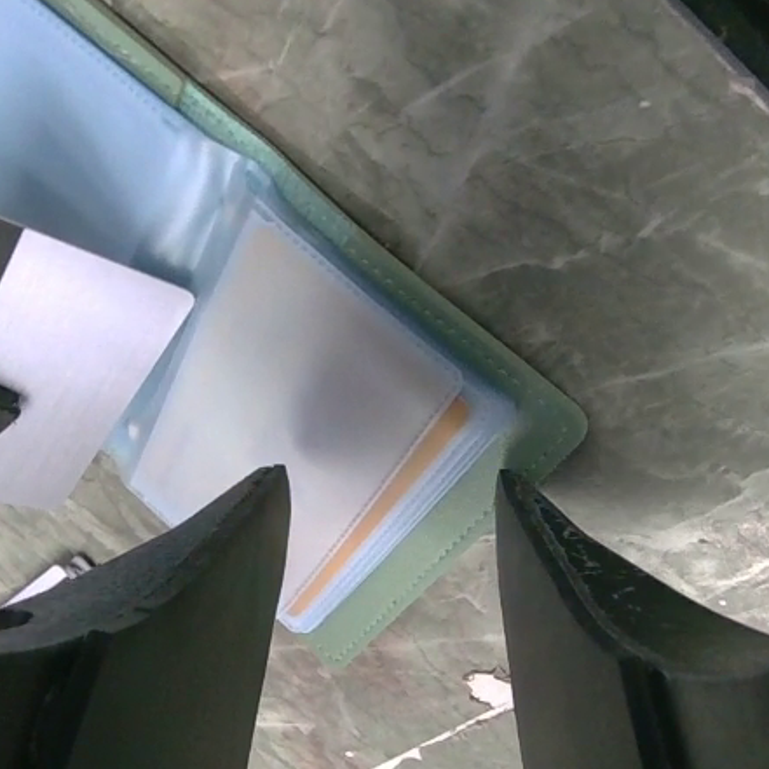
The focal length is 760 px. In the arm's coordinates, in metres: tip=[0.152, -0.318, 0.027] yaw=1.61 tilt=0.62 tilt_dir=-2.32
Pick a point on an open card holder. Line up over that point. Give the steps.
Open card holder: at (86, 117)
Going straight down, the gripper lands at: (423, 456)
Offset right in the image ≈ -0.078 m
Offset up in the image ≈ 0.065 m
Image right, in the arm's axes = (cos(yaw), sin(yaw)) = (cos(1.61), sin(1.61)) = (-0.039, 0.999)
Image up, in the arm's axes = (-sin(yaw), cos(yaw)) = (-0.999, -0.039)
Move = offset right * image right + offset up * image up = -0.078 * (-0.039, 0.999) + 0.065 * (-0.999, -0.039) = (-0.062, -0.080) m
Target = tip + move = (0.152, -0.318) + (-0.062, -0.080) = (0.090, -0.398) m
Distance to move = sqrt((-0.062)^2 + (-0.080)^2) = 0.101 m
Lined up to begin with (within 0.02 m)? 0.101 >= 0.02, so no
